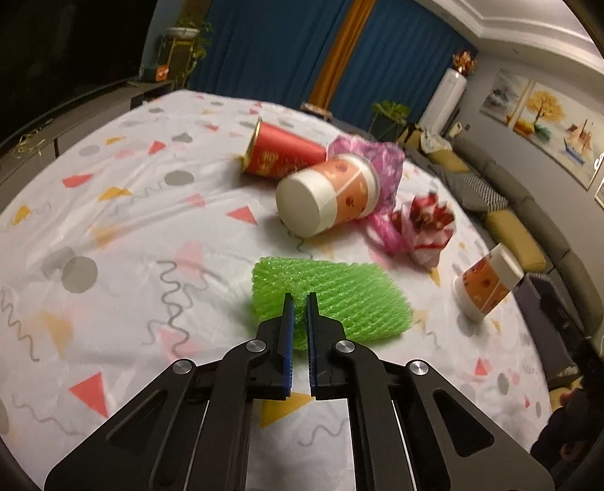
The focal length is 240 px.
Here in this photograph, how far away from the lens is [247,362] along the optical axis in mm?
67

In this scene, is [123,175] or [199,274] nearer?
[199,274]

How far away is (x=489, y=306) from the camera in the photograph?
0.21 metres

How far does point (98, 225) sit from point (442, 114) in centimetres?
360.7

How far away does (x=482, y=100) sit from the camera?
2.02m

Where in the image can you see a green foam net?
(343, 294)

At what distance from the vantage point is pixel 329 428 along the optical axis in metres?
0.11

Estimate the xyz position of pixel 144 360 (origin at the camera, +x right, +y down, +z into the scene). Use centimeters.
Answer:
(-8.7, 6.4, 9.8)

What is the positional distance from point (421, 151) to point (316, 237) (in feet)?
9.08

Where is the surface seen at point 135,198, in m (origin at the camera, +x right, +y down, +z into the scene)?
(-0.149, -0.042, 0.173)

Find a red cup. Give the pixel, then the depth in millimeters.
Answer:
(284, 154), 229 millimeters

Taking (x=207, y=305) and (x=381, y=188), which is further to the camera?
(x=381, y=188)

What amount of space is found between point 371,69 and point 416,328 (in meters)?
3.37

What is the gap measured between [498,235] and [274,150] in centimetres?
193.7

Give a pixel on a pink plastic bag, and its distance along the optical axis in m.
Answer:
[382, 162], 0.244 m

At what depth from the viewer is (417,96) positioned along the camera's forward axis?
261.4 centimetres

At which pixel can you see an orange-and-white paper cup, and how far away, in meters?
[487, 287], 0.206 meters

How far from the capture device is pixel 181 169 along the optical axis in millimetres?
223

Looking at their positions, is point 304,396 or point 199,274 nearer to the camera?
point 304,396

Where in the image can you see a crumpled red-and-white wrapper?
[425,228]

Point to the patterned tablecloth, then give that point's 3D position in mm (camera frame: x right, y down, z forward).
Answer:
(128, 228), at (-136, -13, 150)

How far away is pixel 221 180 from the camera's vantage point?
0.766ft

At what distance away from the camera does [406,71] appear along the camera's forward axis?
7.784ft
